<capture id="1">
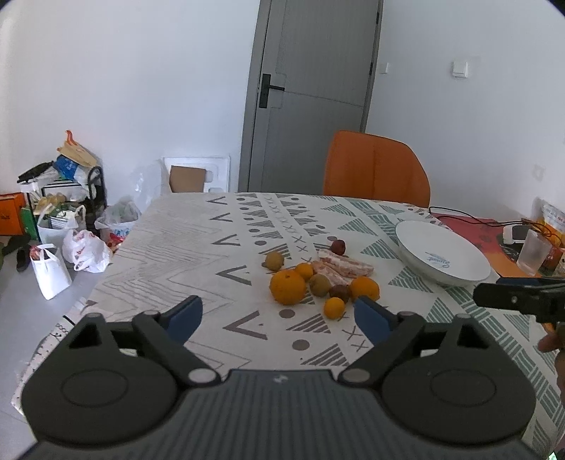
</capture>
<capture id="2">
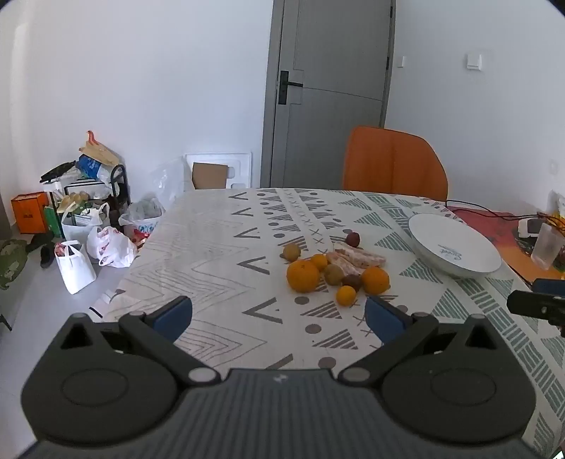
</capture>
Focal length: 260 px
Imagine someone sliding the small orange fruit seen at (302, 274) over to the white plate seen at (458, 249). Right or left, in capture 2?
Right

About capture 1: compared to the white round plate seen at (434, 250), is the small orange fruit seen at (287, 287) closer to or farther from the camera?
Closer

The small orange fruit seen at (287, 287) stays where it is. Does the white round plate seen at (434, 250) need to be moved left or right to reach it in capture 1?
Left

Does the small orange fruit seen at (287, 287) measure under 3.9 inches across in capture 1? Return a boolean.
True

